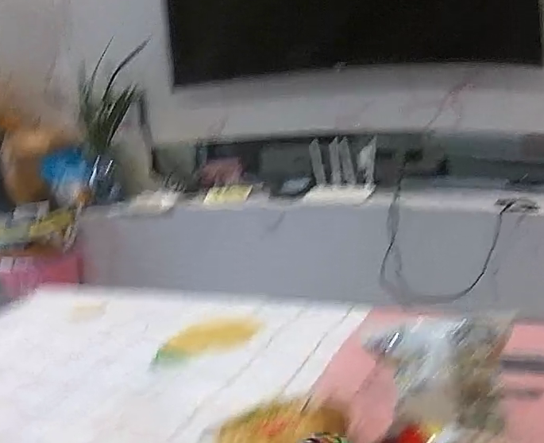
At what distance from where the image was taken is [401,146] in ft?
5.88

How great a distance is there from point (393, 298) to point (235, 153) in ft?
2.61

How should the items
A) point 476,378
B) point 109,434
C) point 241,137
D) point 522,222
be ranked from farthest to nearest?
point 241,137 > point 522,222 > point 109,434 > point 476,378

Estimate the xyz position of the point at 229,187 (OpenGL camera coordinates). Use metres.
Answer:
(-0.143, 0.118, -2.033)

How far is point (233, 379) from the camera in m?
0.48

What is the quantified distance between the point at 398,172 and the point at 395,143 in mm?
98

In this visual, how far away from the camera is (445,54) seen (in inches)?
62.26

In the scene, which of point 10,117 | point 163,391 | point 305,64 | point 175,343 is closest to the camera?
point 163,391

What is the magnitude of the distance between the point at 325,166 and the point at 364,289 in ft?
1.38

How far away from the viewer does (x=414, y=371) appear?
334mm

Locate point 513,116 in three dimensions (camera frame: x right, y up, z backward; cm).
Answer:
(68.3, 32.9, -162.0)

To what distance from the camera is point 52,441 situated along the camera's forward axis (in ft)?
1.36

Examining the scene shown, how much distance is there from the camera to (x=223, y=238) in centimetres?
183.1

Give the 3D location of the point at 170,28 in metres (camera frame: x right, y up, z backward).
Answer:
(-0.348, 0.667, -1.946)

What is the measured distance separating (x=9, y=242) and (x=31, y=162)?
33.3 cm

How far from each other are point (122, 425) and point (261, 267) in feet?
4.48

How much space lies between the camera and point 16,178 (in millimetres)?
2204

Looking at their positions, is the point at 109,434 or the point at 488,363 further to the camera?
the point at 109,434

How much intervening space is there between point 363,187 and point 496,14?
649 mm

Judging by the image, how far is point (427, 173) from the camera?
1.78 meters

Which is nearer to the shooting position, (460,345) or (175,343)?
(460,345)

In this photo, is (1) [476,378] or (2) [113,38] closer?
(1) [476,378]

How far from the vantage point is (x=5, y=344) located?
63.4 cm
